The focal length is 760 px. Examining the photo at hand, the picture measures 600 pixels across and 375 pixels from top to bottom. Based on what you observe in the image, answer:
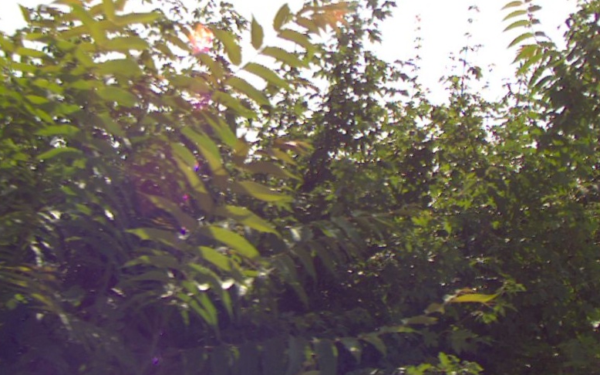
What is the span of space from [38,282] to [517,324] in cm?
180

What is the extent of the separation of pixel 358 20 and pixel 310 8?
33 centimetres

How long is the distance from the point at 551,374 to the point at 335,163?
44.2 inches

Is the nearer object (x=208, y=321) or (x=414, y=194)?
(x=208, y=321)

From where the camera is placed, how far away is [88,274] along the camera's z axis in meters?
2.04

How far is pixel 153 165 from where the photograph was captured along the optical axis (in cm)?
187

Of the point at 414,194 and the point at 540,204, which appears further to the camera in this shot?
the point at 414,194

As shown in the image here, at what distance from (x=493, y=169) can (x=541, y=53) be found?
46 centimetres

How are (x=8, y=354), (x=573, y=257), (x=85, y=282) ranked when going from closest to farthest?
(x=8, y=354)
(x=85, y=282)
(x=573, y=257)

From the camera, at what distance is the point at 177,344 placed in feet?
6.01

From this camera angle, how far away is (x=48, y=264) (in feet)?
6.18

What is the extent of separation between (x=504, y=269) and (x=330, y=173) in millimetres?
973

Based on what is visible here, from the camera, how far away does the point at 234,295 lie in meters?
1.58

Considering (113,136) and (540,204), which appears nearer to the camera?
(113,136)

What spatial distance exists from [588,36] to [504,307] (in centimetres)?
98

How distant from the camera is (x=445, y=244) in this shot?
3.16 meters

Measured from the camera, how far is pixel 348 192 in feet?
8.06

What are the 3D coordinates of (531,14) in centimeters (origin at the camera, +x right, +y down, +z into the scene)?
(86, -62, 321)

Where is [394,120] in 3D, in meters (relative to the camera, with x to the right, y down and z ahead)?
(0.34, -0.23, 2.98)

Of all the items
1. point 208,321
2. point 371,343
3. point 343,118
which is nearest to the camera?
point 208,321

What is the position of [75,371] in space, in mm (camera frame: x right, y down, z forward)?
(-547, 428, 1764)

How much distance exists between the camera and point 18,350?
2.01 metres

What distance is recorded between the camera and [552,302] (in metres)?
2.88
